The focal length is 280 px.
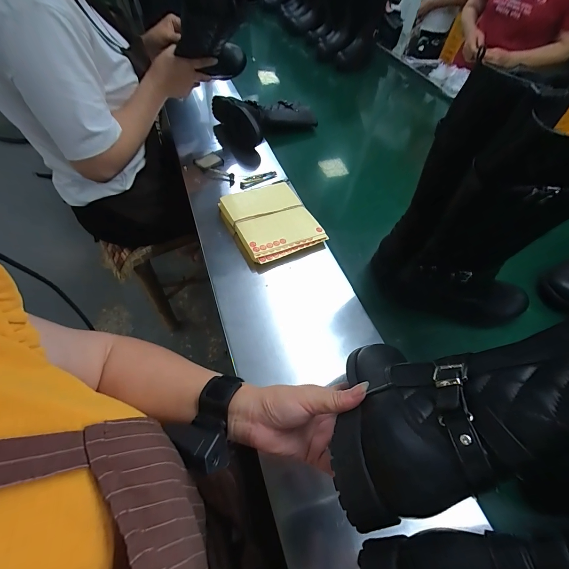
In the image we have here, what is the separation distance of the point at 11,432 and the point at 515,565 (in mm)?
279

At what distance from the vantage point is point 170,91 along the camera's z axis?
0.61m

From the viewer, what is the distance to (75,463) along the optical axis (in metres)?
0.17

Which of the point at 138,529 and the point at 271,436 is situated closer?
the point at 138,529

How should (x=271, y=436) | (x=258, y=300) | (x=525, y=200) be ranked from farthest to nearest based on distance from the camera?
(x=258, y=300), (x=525, y=200), (x=271, y=436)

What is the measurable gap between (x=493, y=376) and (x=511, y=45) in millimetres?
1612

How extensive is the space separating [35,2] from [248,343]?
1.795 feet

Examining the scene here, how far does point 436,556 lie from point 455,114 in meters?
0.43

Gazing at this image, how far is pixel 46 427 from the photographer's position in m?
0.17

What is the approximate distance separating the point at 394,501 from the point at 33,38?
676mm

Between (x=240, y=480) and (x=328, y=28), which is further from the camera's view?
(x=328, y=28)

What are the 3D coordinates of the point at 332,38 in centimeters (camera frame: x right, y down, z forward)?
(22.8, -117.8, 134.2)

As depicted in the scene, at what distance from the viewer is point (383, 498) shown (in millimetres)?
190

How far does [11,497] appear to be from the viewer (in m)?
0.14

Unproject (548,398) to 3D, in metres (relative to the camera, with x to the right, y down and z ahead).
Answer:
(0.160, 0.069, 0.170)

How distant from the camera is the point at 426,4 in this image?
1.54m

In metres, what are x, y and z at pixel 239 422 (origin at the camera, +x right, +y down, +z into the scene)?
(-0.045, 0.137, 0.280)

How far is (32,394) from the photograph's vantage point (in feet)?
0.59

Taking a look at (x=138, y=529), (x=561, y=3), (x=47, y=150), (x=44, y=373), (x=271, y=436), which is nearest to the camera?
(x=138, y=529)

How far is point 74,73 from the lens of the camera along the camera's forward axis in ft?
1.43

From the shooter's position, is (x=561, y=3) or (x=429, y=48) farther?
(x=429, y=48)

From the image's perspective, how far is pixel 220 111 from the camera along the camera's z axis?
30.48 inches

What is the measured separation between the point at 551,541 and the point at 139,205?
807 mm
